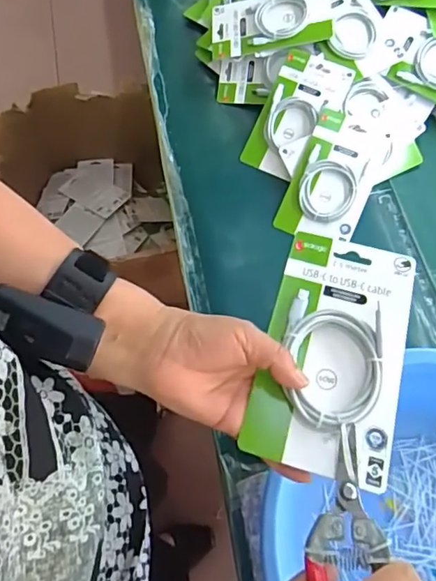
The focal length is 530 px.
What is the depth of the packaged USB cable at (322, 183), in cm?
71.3
